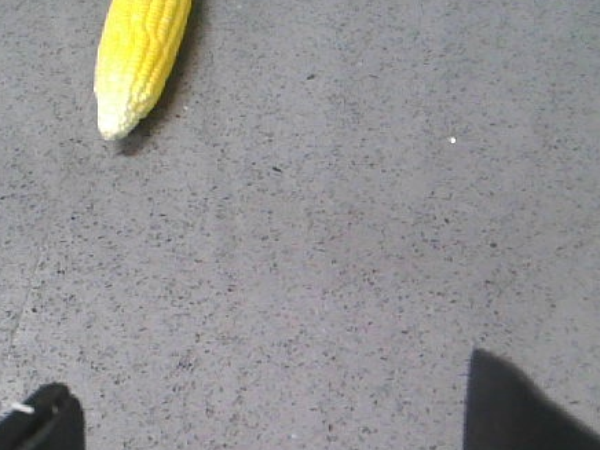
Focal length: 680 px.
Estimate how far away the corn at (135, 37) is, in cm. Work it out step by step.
Actual span ≈ 4.7 cm
Edge pixels: (103, 27), (176, 51)
Span in pixels = √((176 − 103)² + (51 − 27)²) = 77 px
Distance = focal length × actual span / span in pixels = 680 × 4.7 / 77 = 41.5 cm
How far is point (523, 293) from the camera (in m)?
0.329
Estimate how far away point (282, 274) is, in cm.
34.2
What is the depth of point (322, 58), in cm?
45.7
